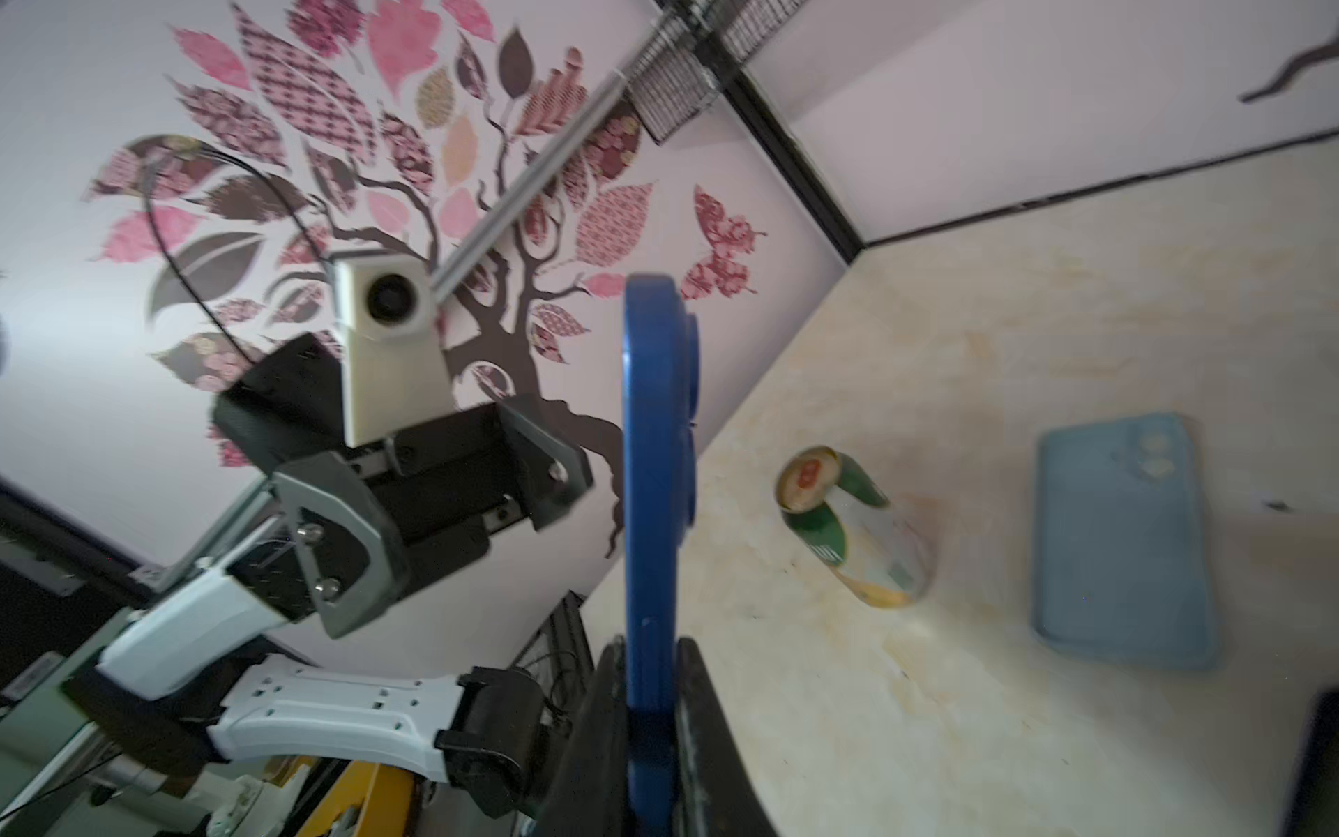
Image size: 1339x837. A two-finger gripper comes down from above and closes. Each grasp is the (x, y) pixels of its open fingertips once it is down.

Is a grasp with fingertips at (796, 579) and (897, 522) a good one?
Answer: No

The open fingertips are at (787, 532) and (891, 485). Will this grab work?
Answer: Yes

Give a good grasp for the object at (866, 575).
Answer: [[791, 549], [879, 466]]

